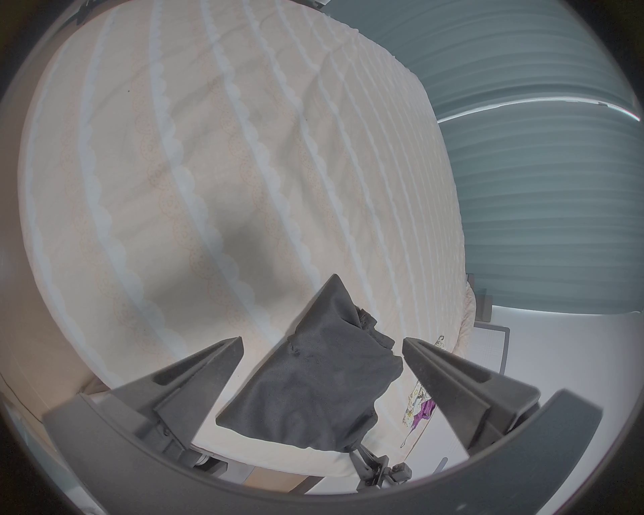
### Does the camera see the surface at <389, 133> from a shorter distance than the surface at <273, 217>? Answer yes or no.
No

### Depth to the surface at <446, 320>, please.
68.8 cm

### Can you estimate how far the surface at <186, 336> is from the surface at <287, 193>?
16.6 cm

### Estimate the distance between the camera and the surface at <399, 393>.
40.3 cm

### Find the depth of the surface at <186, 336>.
11.5 cm

